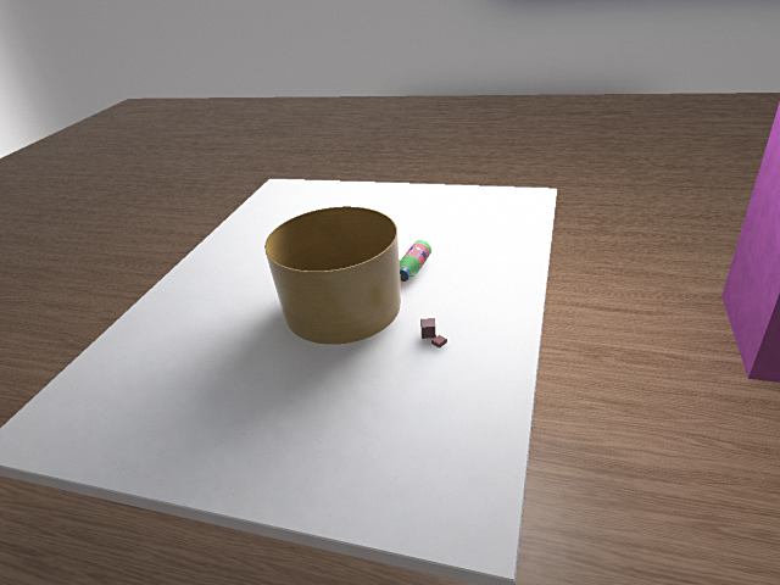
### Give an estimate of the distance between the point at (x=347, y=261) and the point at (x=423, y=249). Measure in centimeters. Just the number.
17.2

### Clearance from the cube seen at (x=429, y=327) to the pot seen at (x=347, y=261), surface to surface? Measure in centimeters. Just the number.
6.3

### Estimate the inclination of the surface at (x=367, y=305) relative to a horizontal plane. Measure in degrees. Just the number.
87

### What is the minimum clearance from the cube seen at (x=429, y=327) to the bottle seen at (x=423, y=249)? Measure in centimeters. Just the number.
15.7

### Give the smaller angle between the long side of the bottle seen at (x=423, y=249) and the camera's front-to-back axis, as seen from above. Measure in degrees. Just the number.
27

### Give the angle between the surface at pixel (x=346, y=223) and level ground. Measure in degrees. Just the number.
88

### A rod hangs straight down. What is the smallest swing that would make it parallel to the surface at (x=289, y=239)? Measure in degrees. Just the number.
2

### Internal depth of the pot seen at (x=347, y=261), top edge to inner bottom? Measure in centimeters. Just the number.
16.7

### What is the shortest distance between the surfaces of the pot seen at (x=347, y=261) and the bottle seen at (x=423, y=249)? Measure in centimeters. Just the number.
1.3

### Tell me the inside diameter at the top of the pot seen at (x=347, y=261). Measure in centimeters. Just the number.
25.2

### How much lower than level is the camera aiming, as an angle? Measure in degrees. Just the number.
34

